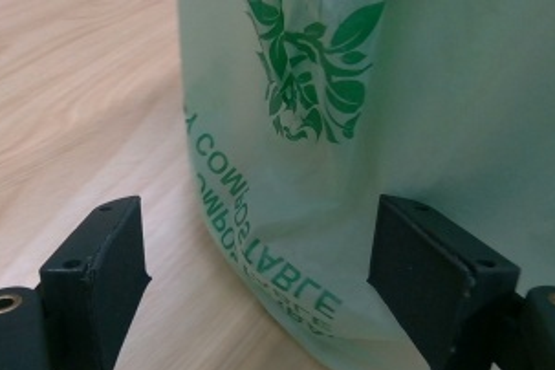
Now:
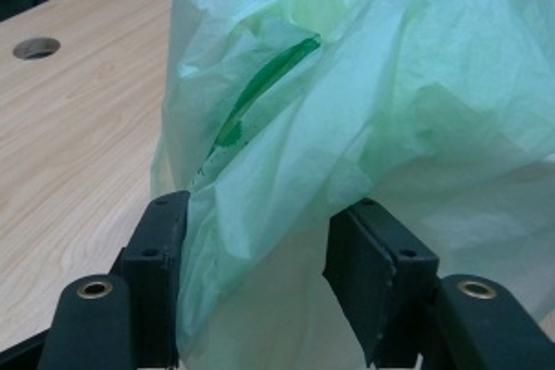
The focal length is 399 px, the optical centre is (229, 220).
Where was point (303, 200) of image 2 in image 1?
moved
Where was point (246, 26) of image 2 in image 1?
out of view
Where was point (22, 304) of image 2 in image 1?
[15, 152]
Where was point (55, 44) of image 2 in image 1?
out of view
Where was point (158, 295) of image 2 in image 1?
on the gripper
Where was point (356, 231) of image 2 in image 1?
on the gripper
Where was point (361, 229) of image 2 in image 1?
on the gripper
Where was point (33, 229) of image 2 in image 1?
[37, 78]
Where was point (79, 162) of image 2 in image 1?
[99, 19]
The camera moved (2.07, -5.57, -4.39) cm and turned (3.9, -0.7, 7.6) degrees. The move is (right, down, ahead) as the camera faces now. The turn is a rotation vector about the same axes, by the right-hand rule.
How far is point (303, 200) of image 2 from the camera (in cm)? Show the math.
Match in image 1: it moved, so can't triangulate
Depth by eye ~ 8.5 cm
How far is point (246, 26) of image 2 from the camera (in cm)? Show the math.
Match in image 1: out of view, so can't triangulate
Depth by eye ~ 11.4 cm
